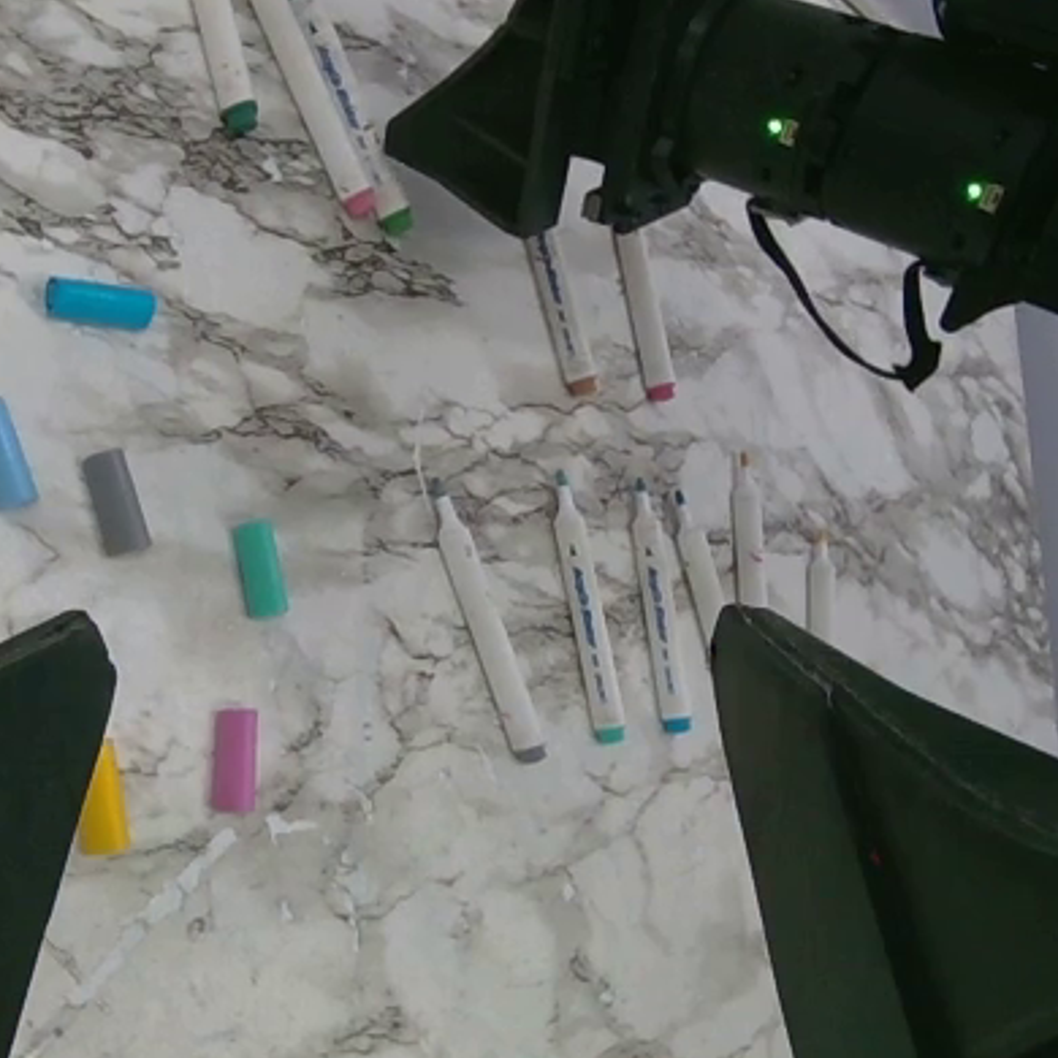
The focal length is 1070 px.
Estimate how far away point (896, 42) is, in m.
0.290
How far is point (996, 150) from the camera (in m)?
0.271
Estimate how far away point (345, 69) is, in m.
0.392
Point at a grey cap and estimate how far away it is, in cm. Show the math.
Location: (115, 500)
Endpoints: (102, 451), (129, 551)
Span in pixels = √((129 - 102)² + (551 - 451)²) = 104 px
Actual span ≈ 3.0 cm
Depth = focal length · actual span / span in pixels = 1070 · 3.0 / 104 = 30.9 cm
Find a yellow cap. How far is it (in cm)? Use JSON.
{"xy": [104, 836], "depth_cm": 29.1}
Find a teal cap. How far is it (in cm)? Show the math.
Location: (253, 538)
Endpoints: (252, 522), (269, 616)
Span in pixels = √((269 - 252)² + (616 - 522)²) = 96 px
Actual span ≈ 3.0 cm
Depth = focal length · actual span / span in pixels = 1070 · 3.0 / 96 = 33.4 cm
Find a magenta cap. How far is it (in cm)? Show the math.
Location: (237, 728)
Endpoints: (233, 709), (233, 812)
Span in pixels = 812 - 709 = 103 px
Actual span ≈ 3.0 cm
Depth = focal length · actual span / span in pixels = 1070 · 3.0 / 103 = 31.2 cm
